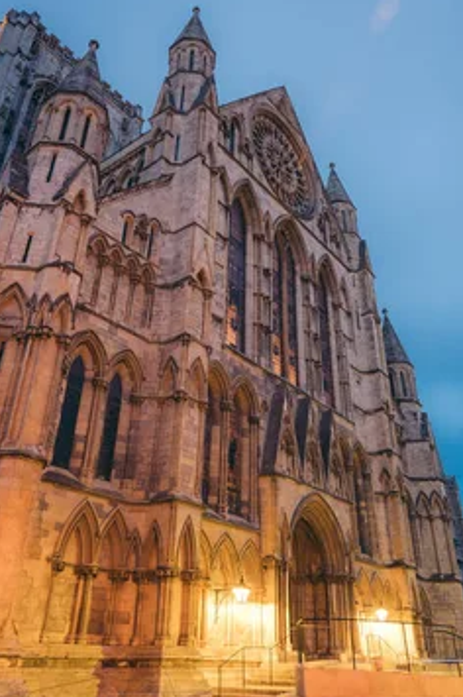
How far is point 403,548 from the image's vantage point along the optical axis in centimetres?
2728

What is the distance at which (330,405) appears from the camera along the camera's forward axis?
91.1 ft

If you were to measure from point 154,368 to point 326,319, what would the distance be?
13839 mm

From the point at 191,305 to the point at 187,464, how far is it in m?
5.18

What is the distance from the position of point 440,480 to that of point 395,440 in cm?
511

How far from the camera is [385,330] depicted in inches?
1510

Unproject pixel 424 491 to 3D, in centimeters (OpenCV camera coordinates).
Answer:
(1028, 750, 3273)

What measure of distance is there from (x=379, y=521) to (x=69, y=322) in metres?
17.9

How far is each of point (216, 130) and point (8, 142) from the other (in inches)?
832

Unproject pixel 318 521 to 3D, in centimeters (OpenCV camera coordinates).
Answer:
(334, 651, 2360)

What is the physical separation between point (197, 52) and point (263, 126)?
19.1 feet

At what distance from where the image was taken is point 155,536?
16.6m

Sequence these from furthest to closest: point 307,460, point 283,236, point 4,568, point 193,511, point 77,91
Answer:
1. point 283,236
2. point 307,460
3. point 77,91
4. point 193,511
5. point 4,568

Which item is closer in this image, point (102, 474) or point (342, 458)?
point (102, 474)

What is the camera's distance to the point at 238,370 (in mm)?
22259

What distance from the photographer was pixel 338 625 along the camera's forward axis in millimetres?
22826

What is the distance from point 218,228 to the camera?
23605 mm

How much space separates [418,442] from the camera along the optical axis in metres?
34.0

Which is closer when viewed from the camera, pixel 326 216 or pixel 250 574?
pixel 250 574

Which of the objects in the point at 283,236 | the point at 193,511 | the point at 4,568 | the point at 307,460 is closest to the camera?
the point at 4,568

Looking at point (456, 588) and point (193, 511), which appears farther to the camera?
point (456, 588)

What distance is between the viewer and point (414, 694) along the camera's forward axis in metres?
12.2

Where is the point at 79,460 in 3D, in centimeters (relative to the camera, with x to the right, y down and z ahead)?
(-409, 296, 1641)
